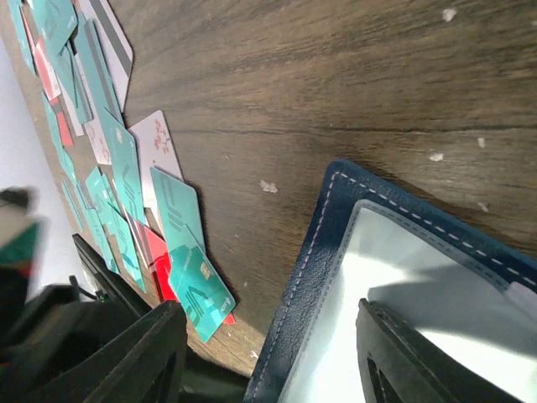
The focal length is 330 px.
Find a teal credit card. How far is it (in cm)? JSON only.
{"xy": [205, 298], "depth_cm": 19.8}
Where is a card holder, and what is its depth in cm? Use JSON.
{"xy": [353, 191], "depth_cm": 8.7}
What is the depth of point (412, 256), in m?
0.08
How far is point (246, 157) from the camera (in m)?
0.12
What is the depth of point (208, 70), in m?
0.12
